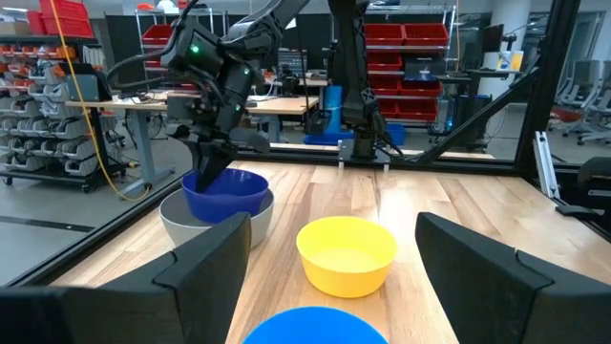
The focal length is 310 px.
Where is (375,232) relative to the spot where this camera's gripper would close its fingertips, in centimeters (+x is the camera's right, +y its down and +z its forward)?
(7.6, 5.5, 28.6)

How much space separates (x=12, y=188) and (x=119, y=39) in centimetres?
236.1

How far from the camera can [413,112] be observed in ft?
12.484

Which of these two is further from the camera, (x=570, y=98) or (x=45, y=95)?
(x=570, y=98)

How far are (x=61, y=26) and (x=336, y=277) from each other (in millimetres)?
3053

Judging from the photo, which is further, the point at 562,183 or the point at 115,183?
the point at 115,183

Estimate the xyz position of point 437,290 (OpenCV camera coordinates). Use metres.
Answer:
(0.039, 0.035, 0.093)

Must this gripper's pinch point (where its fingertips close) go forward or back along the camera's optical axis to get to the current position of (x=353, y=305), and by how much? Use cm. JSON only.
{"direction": "forward", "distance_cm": 22.5}

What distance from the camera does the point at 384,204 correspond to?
0.567 meters

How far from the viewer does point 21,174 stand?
268.7 cm

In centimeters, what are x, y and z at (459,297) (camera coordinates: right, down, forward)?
(4.0, 3.3, 8.2)

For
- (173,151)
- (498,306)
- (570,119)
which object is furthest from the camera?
(570,119)

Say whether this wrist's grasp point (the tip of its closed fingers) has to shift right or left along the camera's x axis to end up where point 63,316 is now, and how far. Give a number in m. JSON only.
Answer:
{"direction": "left", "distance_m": 0.038}

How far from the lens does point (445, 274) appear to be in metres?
0.088

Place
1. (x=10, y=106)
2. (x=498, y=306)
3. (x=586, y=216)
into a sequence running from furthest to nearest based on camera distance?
(x=10, y=106) > (x=586, y=216) > (x=498, y=306)

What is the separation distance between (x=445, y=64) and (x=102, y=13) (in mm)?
4431

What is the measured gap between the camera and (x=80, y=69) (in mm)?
2309

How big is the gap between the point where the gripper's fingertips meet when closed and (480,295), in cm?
4.9

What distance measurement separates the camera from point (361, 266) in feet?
1.288

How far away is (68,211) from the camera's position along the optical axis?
2.329 meters

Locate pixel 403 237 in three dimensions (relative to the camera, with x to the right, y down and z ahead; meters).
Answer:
(0.143, 0.094, 0.462)

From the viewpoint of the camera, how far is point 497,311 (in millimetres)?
68

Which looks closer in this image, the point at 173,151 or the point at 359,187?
the point at 359,187

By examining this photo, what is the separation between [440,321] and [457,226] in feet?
0.905

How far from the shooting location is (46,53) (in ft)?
7.752

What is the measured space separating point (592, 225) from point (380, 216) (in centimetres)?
34.0

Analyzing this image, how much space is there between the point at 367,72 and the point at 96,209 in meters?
2.488
